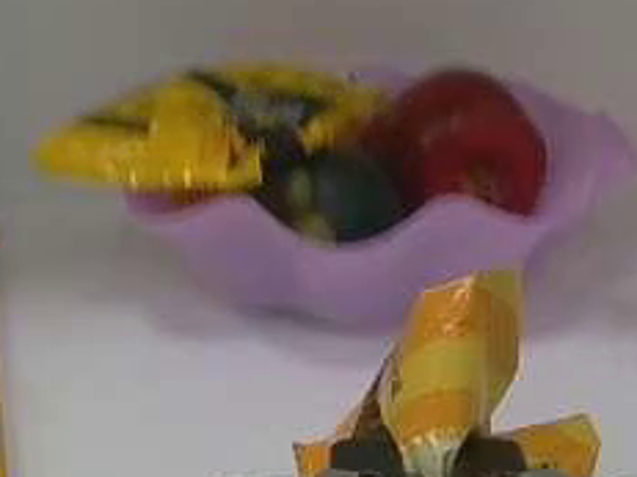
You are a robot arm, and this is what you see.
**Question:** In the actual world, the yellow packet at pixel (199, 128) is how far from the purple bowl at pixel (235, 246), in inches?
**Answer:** about 1.8 in

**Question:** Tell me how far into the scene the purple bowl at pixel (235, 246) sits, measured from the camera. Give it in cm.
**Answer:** about 37.2 cm

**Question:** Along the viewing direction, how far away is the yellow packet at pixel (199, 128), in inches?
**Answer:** about 15.2 in

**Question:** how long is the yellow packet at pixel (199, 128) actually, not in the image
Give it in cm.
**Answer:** about 12.5 cm

